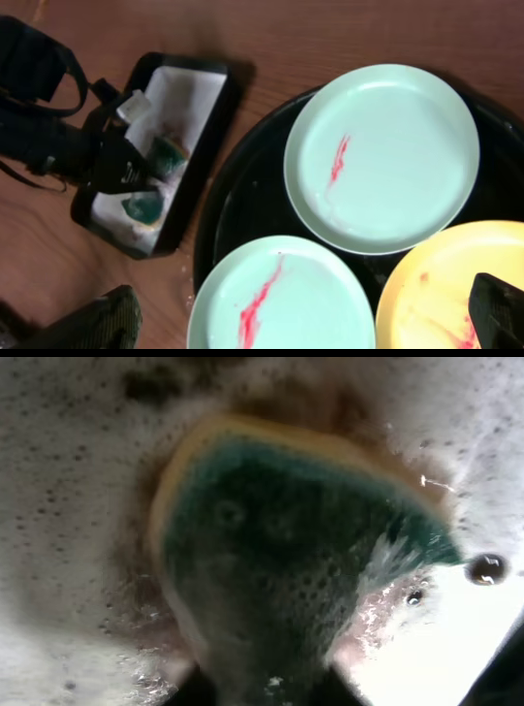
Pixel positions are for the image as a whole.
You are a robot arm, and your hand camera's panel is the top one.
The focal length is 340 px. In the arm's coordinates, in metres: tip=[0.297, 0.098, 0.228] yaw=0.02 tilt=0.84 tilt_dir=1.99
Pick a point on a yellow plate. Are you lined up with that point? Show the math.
Yellow plate: at (443, 300)
Spot straight below the gripper: (399, 301)
Gap right in the image ~ 0.034 m
Gap up in the image ~ 0.001 m
Image right, in the arm's axes = (cos(yaw), sin(yaw)) = (cos(0.02), sin(0.02)) = (1.000, 0.020)
Image up, in the arm's axes = (-sin(yaw), cos(yaw)) = (-0.020, 1.000)
Move = gap right * image right + gap up * image up = 0.034 * (1.000, 0.020) + 0.001 * (-0.020, 1.000) = (0.034, 0.002) m
New position = tip + move = (0.297, 0.098) + (0.034, 0.002) = (0.331, 0.100) m
Length of the move = sqrt(0.034**2 + 0.002**2) = 0.034 m
Lined up (within 0.02 m)? 0.034 >= 0.02, so no
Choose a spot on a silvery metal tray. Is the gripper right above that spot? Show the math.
Silvery metal tray: at (189, 88)
Spot straight below the gripper: (399, 301)
Gap right in the image ~ -0.265 m
Gap up in the image ~ 0.287 m
Image right, in the arm's axes = (cos(yaw), sin(yaw)) = (cos(0.02), sin(0.02)) = (1.000, 0.020)
Image up, in the arm's axes = (-sin(yaw), cos(yaw)) = (-0.020, 1.000)
Move = gap right * image right + gap up * image up = -0.265 * (1.000, 0.020) + 0.287 * (-0.020, 1.000) = (-0.271, 0.282) m
New position = tip + move = (0.297, 0.098) + (-0.271, 0.282) = (0.026, 0.380) m
Length of the move = sqrt((-0.271)**2 + 0.282**2) = 0.391 m
Lined up (within 0.02 m)? 0.391 >= 0.02, so no
